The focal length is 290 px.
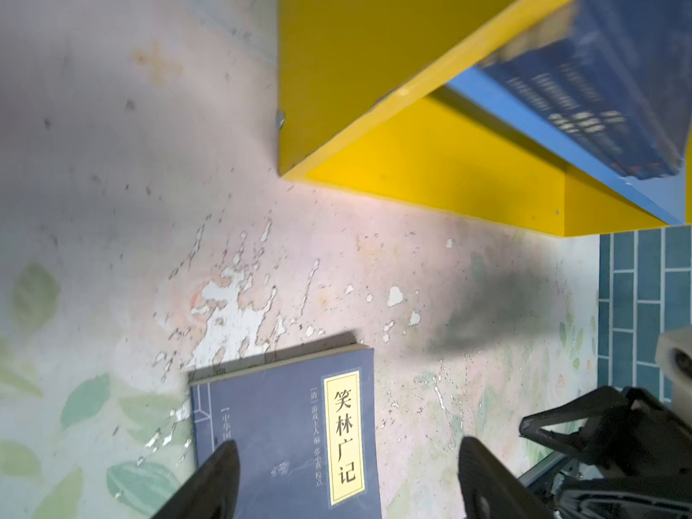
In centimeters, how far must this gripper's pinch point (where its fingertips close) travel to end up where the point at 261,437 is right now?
12.1

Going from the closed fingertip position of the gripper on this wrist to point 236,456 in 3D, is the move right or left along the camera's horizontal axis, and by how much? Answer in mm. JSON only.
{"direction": "left", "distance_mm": 33}

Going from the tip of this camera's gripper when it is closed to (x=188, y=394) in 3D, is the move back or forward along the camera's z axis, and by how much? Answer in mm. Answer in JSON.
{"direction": "forward", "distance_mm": 84}

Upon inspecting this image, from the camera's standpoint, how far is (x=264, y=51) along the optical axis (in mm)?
217

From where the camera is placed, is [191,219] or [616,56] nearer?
[616,56]

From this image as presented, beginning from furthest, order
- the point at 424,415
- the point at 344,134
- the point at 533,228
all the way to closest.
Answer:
the point at 533,228 → the point at 424,415 → the point at 344,134

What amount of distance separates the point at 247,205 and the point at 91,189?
3.15 inches

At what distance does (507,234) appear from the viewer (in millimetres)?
408

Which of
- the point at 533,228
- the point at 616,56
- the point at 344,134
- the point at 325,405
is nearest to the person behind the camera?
the point at 616,56

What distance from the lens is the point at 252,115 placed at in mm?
208

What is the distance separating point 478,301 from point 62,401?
37.6 centimetres

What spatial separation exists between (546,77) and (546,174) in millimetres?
433

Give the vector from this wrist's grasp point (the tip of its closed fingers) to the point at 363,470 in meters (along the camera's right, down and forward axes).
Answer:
(0.015, 0.104, 0.137)

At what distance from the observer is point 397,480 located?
269 mm

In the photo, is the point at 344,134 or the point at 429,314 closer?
the point at 344,134

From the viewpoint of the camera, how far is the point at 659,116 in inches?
5.39

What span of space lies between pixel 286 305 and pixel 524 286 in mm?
381

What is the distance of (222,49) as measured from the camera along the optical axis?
0.200 metres

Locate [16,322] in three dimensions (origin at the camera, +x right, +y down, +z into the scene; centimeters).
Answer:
(-15.6, 2.7, 13.6)

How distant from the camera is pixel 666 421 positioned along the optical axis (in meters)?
0.185

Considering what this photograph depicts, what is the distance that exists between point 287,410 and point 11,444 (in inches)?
5.29

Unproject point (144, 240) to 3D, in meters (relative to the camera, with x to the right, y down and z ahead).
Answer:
(-0.115, -0.009, 0.168)

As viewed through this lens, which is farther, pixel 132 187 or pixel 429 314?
pixel 429 314

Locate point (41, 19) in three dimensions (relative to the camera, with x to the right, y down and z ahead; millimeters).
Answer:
(-147, -109, 152)

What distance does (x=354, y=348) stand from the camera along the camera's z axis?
227mm

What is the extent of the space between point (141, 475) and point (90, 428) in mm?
38

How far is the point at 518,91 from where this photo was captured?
11.3cm
